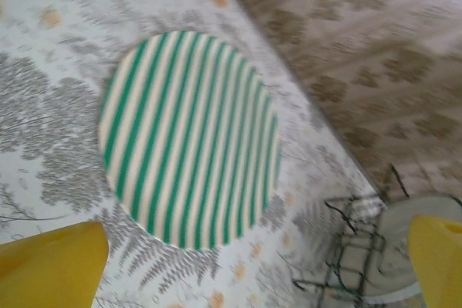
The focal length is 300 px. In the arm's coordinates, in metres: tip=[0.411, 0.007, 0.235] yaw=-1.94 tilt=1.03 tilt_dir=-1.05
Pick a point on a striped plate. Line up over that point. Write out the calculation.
Striped plate: pixel (189, 138)
Where the gripper would land: (57, 220)
Gap right in the image ≈ 0.119 m
Gap up in the image ≈ 0.085 m
Image right, in the arm's axes = (cos(yaw), sin(yaw)) = (cos(-1.94), sin(-1.94)) = (-0.361, -0.933)
Image up, in the arm's axes = (-sin(yaw), cos(yaw)) = (0.933, -0.361)
Move = gap right × image right + gap up × image up = 0.119 × (-0.361, -0.933) + 0.085 × (0.933, -0.361) = (0.036, -0.142) m
New position = tip + move = (0.411, 0.007) + (0.036, -0.142) = (0.447, -0.135) m
Length of the move = √(0.036² + (-0.142)²) = 0.146 m
Already lined up (within 0.02 m)? 0.146 ≥ 0.02, so no
